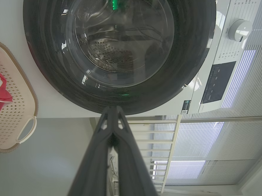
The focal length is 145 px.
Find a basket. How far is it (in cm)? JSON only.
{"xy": [20, 71], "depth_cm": 49.2}
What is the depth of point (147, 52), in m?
0.450
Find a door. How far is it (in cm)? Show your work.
Pixel: (188, 56)
Edges: (30, 49), (205, 49)
Apparent size = 205 − 30 = 175 px
Real size ≈ 49.1 cm
Distance = focal length × real size ÷ apparent size = 145 × 49.1 ÷ 175 = 40.7 cm
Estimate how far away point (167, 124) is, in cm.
192.1
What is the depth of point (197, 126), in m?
1.801
